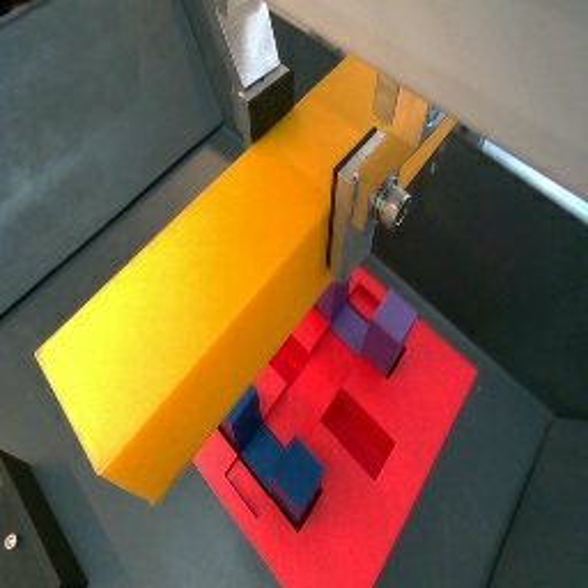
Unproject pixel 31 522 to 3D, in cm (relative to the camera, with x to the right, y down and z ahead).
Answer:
(-22.0, 14.7, 30.5)

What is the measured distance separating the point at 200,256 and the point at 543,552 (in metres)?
0.35

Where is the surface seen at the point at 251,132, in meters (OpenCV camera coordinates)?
(-0.014, -0.049, 0.143)

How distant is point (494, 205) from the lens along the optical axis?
12.37 inches

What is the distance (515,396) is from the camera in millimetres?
399

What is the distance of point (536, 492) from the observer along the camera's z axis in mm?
342

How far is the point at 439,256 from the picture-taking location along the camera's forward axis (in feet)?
1.29

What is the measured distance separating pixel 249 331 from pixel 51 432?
0.37 m

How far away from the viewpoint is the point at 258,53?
0.14 m

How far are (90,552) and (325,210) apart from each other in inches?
14.08

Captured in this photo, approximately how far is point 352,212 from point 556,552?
0.31m

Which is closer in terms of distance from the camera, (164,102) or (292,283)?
(292,283)

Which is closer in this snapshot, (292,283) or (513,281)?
(292,283)

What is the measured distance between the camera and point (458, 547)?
33.9 centimetres

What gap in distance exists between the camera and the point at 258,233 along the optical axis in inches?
4.95

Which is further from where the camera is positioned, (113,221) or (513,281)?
(113,221)

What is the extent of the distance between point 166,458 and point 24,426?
36.9 cm

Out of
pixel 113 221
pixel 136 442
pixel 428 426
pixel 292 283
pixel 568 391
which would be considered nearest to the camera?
pixel 136 442

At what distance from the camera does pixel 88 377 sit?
10.5 centimetres

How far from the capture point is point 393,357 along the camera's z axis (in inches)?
12.69

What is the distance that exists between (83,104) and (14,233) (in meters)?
0.15

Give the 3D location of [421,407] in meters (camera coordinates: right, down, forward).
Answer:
(0.127, 0.081, 0.338)

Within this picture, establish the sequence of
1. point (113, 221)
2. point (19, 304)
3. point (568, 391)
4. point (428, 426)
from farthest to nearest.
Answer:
point (113, 221), point (19, 304), point (568, 391), point (428, 426)
